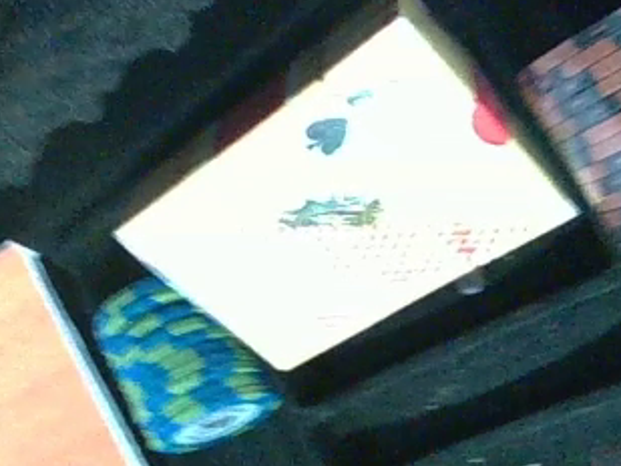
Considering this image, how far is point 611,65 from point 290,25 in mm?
71

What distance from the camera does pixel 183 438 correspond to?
0.231m

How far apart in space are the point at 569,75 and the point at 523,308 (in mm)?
65

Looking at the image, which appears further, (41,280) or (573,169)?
(41,280)

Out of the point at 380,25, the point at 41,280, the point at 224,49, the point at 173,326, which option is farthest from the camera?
the point at 41,280

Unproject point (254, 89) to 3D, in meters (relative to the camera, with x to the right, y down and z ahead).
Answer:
(-0.014, -0.036, 0.197)

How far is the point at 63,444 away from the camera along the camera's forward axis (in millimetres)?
300

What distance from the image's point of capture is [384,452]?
229mm

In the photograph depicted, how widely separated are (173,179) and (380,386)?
81 mm

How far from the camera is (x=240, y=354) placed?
8.84 inches

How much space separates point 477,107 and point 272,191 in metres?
0.050

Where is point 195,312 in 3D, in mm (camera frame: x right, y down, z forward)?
(-33, 23, 223)

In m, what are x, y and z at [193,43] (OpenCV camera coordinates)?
(-0.029, -0.048, 0.195)

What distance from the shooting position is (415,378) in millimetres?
218

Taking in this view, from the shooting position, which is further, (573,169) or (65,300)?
(65,300)

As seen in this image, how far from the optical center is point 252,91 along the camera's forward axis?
0.647 ft

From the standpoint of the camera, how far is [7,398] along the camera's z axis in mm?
309

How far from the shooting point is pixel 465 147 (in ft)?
0.586

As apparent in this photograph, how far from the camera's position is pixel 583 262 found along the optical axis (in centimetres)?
19.9

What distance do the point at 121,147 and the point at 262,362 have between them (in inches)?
2.90

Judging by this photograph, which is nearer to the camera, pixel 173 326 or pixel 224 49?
pixel 224 49

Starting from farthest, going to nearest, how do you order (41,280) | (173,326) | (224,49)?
(41,280), (173,326), (224,49)
